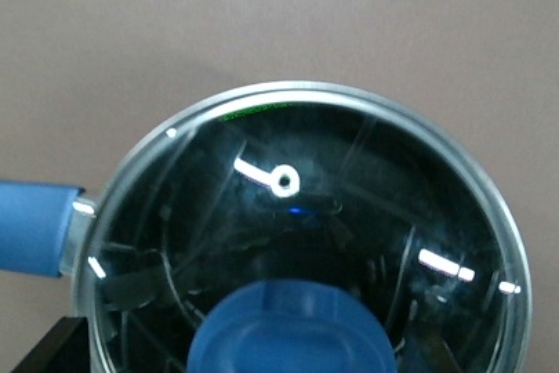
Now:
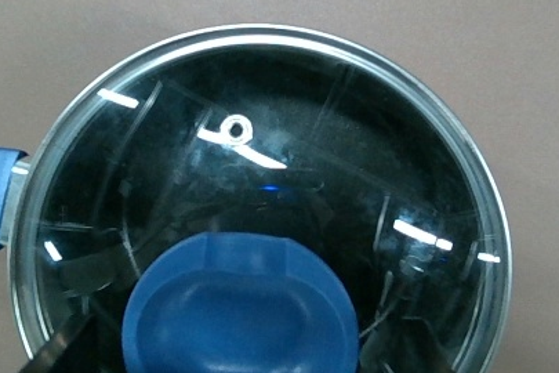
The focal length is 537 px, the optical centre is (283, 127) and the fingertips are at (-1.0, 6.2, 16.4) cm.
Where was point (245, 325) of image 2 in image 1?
[294, 363]
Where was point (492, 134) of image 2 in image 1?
[511, 171]
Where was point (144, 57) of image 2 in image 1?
[201, 111]
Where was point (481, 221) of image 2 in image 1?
[500, 252]
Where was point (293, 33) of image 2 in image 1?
[337, 93]
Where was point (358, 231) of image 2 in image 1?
[384, 258]
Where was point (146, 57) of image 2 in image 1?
[204, 111]
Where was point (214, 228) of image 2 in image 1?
[261, 267]
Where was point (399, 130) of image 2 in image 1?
[424, 168]
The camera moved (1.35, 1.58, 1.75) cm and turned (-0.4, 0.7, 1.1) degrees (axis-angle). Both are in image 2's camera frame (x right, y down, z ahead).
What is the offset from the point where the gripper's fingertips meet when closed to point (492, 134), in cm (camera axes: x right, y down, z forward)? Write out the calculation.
In image 1: (511, 171)
Lens distortion: small
With the camera's turn undone = (511, 171) rotated by (0.4, -0.7, -1.1) degrees = (504, 163)
Disparity in y = 163 - 134 = 29 px
Pixels from centre = 163 - 127 = 36 px
Depth = (focal length * move down - pixels from centre * move ahead) / disparity = (537 * 1.58 - 36 * 1.75) / 29 = (848.46 - 63) / 29 = 785.46 / 29 = 27.1 cm
Right of the camera = (x - centre x) * depth / focal length = (492 - 283) * 27.1 / 537 = 10.5 cm
Down from the camera = (y - centre y) * depth / focal length = (134 - 127) * 27.1 / 537 = 0.4 cm
Offset = (right, down, depth) - fingertips = (10.5, 0.4, 27.1) - (-1.0, 6.2, 16.4) = (11.5, -5.8, 10.7) cm
If I closed now, would that point be between the fingertips? no
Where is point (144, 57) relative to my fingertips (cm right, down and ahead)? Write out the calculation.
In image 1: (201, 111)
Lens distortion: small
With the camera's turn undone = (201, 111) rotated by (0.4, -0.7, -1.1) degrees = (194, 109)
Disparity in y = 109 - 57 = 52 px
Pixels from centre = 109 - 127 = -18 px
Depth = (focal length * move down - pixels from centre * move ahead) / disparity = (537 * 1.58 - (-18) * 1.75) / 52 = (848.46 - (-31.5)) / 52 = 879.96 / 52 = 16.9 cm
Right of the camera = (x - centre x) * depth / focal length = (144 - 283) * 16.9 / 537 = -4.4 cm
Down from the camera = (y - centre y) * depth / focal length = (57 - 127) * 16.9 / 537 = -2.2 cm
Offset = (right, down, depth) - fingertips = (-4.4, -2.2, 16.9) - (-1.0, 6.2, 16.4) = (-3.4, -8.4, 0.5) cm
If I closed now, would that point be between the fingertips? no
